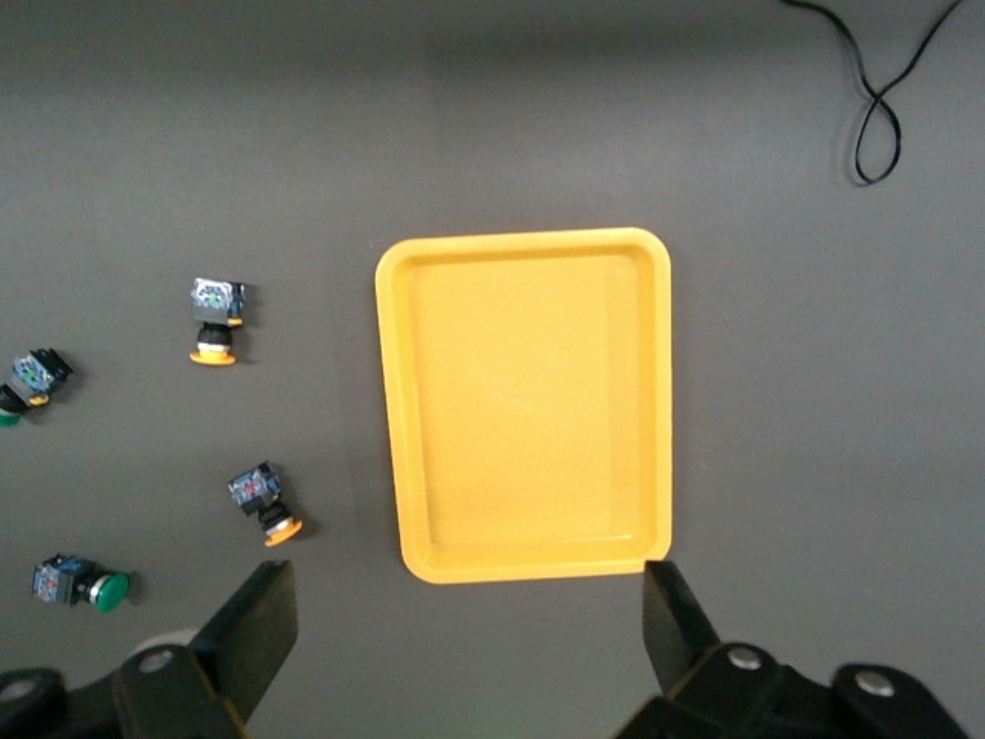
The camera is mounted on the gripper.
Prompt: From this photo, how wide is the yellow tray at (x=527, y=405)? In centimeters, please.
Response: About 26.3 centimeters across.

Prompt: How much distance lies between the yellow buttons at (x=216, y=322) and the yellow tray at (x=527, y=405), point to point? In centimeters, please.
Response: My estimate is 30.1 centimeters.

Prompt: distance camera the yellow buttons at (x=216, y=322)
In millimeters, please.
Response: Somewhere near 547 millimeters.

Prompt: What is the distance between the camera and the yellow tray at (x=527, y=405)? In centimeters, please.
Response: That's 58.4 centimeters.

